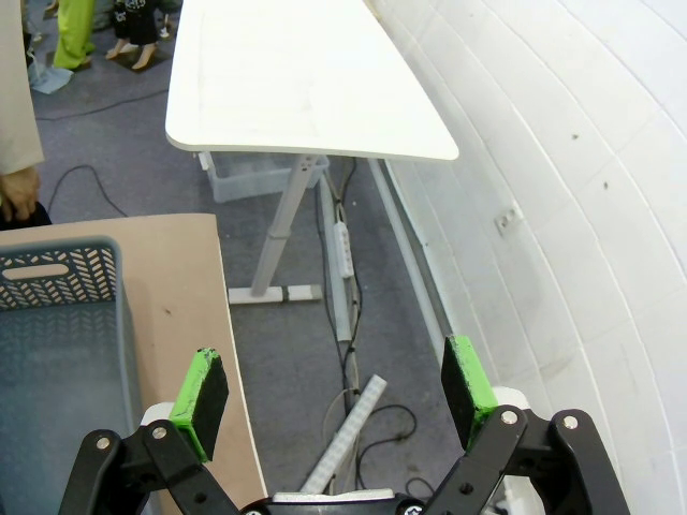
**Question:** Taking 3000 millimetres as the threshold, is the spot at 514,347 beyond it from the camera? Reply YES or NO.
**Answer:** NO

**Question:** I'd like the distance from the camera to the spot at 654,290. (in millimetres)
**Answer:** It's 798 millimetres away.

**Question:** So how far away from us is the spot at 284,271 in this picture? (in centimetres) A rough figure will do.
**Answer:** 156 centimetres, roughly.

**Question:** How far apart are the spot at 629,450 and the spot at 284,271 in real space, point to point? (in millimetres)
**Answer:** It comes to 1408 millimetres.

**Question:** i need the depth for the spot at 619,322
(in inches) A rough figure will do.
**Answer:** The depth is 35 inches.

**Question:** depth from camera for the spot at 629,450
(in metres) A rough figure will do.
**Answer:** 0.84 metres or so.

